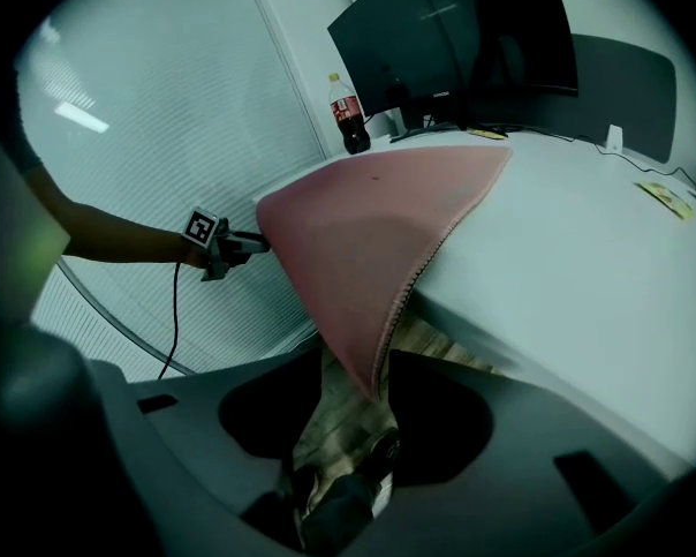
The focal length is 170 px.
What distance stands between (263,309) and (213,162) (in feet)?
2.123

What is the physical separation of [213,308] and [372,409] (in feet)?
2.701

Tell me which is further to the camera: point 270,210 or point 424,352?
point 424,352

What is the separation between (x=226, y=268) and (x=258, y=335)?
588mm

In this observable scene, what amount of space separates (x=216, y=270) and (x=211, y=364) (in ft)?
2.370

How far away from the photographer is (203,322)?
642mm

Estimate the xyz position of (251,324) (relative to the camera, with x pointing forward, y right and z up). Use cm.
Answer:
(78.5, -47.0, -22.8)

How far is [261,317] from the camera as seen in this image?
0.799 meters

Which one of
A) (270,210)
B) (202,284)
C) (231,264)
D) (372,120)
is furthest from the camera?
(372,120)

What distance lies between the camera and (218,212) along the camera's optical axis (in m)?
0.525

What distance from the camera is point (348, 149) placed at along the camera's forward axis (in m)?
0.474

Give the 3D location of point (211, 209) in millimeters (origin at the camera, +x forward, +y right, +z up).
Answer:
(505, -489, 239)

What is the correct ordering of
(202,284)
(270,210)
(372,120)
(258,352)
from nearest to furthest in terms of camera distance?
1. (270,210)
2. (202,284)
3. (372,120)
4. (258,352)

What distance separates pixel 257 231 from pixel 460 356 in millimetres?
1035

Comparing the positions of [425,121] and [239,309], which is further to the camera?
[239,309]

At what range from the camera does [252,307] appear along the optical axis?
29.75 inches

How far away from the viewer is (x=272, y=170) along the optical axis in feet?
1.862

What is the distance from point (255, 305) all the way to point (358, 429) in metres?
0.730

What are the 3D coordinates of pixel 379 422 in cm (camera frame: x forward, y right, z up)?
(62.8, 12.9, -62.7)

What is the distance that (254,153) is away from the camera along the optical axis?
0.505 metres

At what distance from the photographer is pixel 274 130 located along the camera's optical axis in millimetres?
501

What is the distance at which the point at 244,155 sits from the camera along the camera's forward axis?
1.604 ft

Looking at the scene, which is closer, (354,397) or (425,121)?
(425,121)
